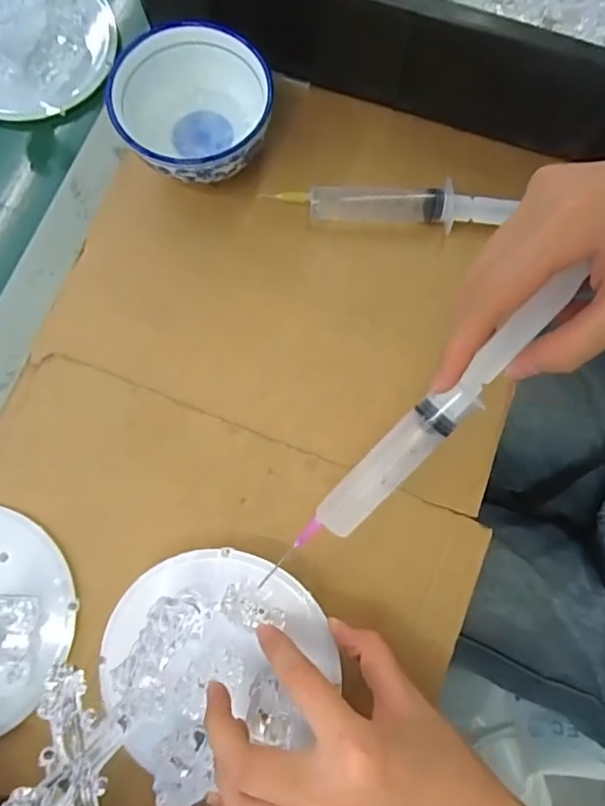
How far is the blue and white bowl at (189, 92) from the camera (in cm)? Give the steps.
Edge pixels: (104, 102), (273, 102)
Physical size: about 11.0 cm
Size in the image = 273 - 104 = 169 px
Focal length: about 550 px
Distance from the camera = focal length * physical size / size in the image = 550 * 11.0 / 169 = 35.8 cm
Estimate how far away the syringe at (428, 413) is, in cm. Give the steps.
Edge pixels: (261, 588), (584, 265)
Physical size: about 21.7 cm
Size in the image = sqrt((584 - 261)^2 + (588 - 265)^2) = 457 px
Distance from the camera = focal length * physical size / size in the image = 550 * 21.7 / 457 = 26.1 cm
